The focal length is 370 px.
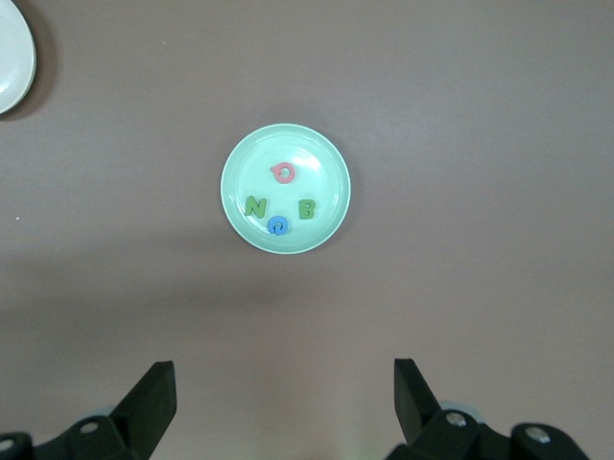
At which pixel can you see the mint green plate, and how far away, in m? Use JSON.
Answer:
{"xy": [327, 173], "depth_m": 0.579}

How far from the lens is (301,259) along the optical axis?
60.8cm

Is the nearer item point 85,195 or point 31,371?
point 85,195

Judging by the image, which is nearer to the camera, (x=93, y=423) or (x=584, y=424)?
(x=93, y=423)

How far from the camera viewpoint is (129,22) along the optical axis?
0.56m

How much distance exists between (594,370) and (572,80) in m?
0.48

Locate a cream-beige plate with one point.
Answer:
[12, 57]

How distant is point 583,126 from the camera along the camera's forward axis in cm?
56.4

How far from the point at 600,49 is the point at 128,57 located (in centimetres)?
71.0

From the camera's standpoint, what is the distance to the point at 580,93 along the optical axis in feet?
1.82

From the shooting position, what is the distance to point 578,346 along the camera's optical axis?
0.62 meters

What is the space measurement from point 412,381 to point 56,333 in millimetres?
710

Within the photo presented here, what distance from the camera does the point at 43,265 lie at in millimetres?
621

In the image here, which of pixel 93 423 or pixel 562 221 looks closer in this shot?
pixel 93 423

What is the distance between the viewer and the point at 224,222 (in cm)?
60.2

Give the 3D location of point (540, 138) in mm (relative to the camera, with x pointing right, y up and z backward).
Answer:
(357, 144, -568)

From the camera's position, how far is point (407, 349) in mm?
627

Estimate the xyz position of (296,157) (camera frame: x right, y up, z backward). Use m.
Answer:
(-0.019, 0.115, -0.579)

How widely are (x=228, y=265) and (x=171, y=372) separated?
1.546ft
